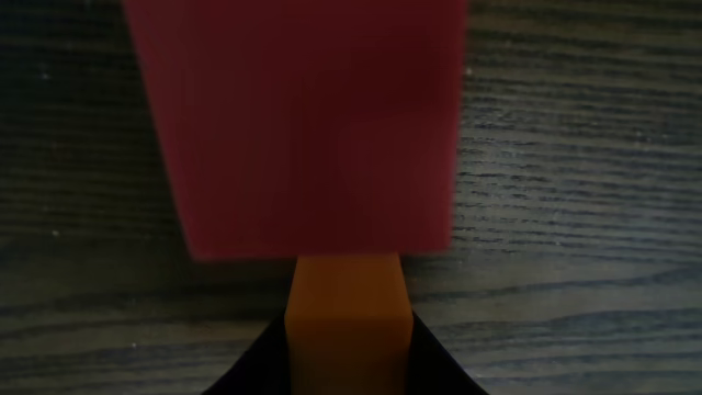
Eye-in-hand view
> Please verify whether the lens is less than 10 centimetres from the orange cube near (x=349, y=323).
Yep.
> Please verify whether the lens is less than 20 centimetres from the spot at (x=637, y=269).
Yep.
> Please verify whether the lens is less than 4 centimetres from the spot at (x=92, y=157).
Nope.
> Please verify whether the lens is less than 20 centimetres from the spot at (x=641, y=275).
Yep.
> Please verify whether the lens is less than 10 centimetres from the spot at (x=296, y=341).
Yep.
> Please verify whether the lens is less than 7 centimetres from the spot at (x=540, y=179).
Nope.
